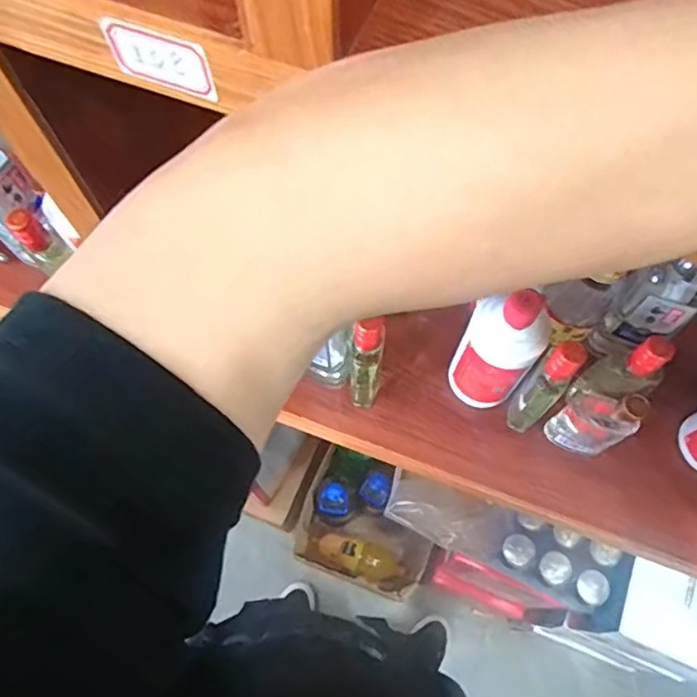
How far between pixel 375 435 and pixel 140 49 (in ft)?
1.633

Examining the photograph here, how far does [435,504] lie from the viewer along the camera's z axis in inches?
40.45

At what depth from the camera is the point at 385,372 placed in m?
0.679

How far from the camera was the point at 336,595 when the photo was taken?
1459mm

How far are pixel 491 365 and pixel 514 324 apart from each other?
0.177 feet

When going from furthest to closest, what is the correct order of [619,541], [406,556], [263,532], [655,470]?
[406,556] → [263,532] → [655,470] → [619,541]

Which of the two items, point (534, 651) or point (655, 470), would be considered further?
point (534, 651)

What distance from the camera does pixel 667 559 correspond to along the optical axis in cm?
61.0

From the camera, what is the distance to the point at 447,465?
641mm

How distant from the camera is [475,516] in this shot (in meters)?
1.004

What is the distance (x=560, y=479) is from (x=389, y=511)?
46.4cm

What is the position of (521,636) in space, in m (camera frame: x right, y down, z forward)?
(0.462, 0.770, 1.491)

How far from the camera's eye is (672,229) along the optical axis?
0.497 ft

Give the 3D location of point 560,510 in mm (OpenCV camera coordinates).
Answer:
(237, 182, 627)

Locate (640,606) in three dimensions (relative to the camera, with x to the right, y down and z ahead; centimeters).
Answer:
(47.8, 42.3, 90.9)

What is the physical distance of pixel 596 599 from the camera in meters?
0.939

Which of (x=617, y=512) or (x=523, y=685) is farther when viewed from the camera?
(x=523, y=685)

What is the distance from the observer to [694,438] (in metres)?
0.606

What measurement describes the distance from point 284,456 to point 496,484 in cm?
88.8

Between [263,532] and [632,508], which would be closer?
[632,508]

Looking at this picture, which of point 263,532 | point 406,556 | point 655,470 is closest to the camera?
point 655,470

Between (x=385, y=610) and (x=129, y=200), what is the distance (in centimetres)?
151.5

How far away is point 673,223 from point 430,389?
20.57 inches
